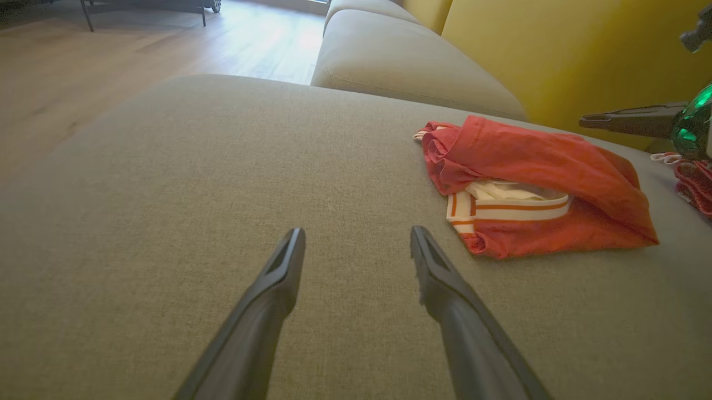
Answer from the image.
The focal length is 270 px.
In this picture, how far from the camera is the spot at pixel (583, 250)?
About 0.244 meters

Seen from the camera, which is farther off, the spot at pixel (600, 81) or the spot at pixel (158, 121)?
The spot at pixel (600, 81)

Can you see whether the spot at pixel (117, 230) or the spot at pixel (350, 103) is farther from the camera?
The spot at pixel (350, 103)

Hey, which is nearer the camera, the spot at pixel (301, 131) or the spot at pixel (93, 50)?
The spot at pixel (301, 131)

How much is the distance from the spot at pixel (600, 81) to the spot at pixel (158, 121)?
About 0.858 meters

